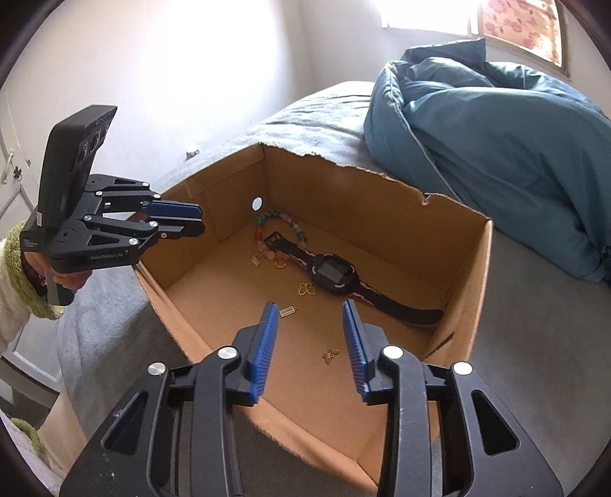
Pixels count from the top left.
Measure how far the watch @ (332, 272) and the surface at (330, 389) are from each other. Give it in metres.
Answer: 0.123
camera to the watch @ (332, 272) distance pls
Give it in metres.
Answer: 0.254
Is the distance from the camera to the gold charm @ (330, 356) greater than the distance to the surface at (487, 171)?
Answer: No
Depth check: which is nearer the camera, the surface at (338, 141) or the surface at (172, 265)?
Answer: surface at (172, 265)
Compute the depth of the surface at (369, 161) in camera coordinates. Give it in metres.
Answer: 0.466
